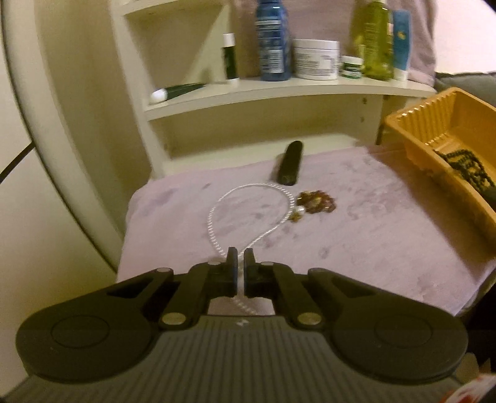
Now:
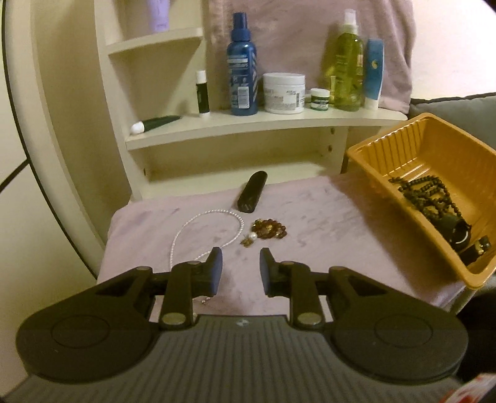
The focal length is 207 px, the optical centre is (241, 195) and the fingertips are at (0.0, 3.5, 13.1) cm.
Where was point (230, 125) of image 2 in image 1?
[263, 90]
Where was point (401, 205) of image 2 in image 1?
[448, 176]
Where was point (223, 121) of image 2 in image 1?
[254, 86]
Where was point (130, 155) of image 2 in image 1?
[151, 126]
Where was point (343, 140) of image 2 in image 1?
[378, 110]
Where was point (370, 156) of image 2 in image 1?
[407, 126]
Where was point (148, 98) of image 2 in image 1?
[169, 64]
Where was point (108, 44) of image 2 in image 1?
[123, 4]
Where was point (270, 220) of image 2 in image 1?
[319, 191]
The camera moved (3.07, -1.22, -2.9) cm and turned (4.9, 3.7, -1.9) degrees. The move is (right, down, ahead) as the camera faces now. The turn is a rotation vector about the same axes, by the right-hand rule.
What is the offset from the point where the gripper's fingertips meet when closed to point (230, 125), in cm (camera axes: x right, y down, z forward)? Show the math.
Same point in image 1: (263, 90)
Lens distortion: too large to triangulate
Depth by eye ≈ 24.8 cm
Right of the camera ≈ -1.4 cm
Down from the camera ≈ -8.8 cm
From the fingertips = (right, down, depth) − fingertips = (-1.4, -8.8, 24.8) − (0.0, 3.5, 13.1) = (-1.4, -12.3, 11.7) cm
Would the fingertips close on that exact spot? no
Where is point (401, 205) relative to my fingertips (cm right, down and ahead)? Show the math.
Same point in image 1: (448, 176)
Lens distortion: too large to triangulate
Depth by eye ≈ 17.3 cm
Right of the camera ≈ 17.2 cm
Down from the camera ≈ 1.1 cm
From the fingertips = (right, down, depth) − fingertips = (17.2, 1.1, 17.3) − (0.0, 3.5, 13.1) = (17.2, -2.4, 4.2) cm
Would the fingertips close on that exact spot? no
